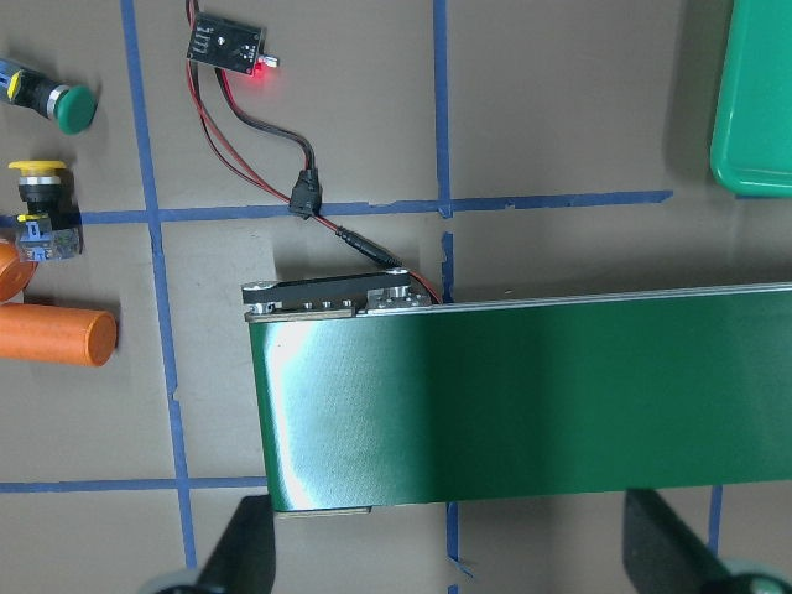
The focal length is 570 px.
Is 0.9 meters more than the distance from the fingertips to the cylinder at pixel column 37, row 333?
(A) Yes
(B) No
(A) Yes

